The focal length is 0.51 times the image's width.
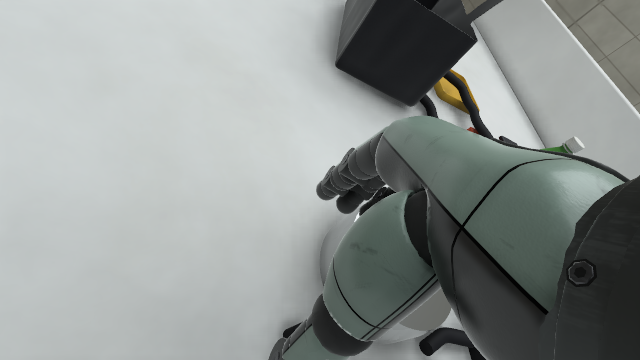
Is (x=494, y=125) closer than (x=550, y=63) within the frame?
Yes

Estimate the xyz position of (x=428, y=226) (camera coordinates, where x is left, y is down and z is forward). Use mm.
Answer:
(-26, 11, 80)

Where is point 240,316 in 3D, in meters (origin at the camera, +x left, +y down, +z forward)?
(0.056, 0.096, 0.236)

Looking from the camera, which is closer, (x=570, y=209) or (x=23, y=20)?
(x=570, y=209)

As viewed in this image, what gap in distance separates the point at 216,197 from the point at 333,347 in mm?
195

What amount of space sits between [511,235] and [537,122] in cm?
99.0

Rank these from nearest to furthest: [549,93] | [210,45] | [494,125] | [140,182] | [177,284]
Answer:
[177,284], [140,182], [210,45], [494,125], [549,93]

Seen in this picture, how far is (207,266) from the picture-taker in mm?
241

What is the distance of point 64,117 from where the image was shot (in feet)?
0.793

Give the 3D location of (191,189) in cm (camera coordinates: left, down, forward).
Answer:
(10.2, 0.8, 26.6)

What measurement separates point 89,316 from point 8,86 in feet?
0.560

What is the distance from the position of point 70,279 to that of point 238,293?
10.2cm

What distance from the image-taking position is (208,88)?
33.2cm

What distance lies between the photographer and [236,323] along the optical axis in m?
0.232

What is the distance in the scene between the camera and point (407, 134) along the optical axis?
0.115 m

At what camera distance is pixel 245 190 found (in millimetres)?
293

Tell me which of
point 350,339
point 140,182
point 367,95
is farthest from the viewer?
point 367,95

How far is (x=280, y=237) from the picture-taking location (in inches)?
11.30

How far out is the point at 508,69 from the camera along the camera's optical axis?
3.260ft

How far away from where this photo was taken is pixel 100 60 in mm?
282

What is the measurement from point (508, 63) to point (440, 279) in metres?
1.129

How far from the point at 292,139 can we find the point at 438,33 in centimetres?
24.8

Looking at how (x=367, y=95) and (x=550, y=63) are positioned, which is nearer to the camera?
(x=367, y=95)
